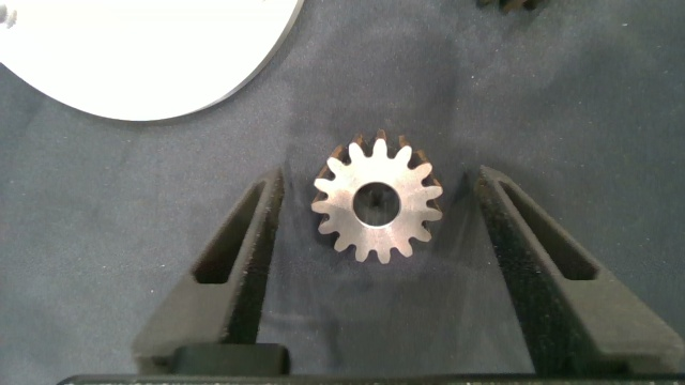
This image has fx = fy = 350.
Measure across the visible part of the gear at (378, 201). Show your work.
True size ≈ 3.9 cm
Edges: (336, 150), (409, 239)
Apparent size = √((409 − 336)² + (239 − 150)²) = 115 px
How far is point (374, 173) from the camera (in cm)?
11.1
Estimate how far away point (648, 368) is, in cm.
6.3
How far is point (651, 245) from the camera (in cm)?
12.9
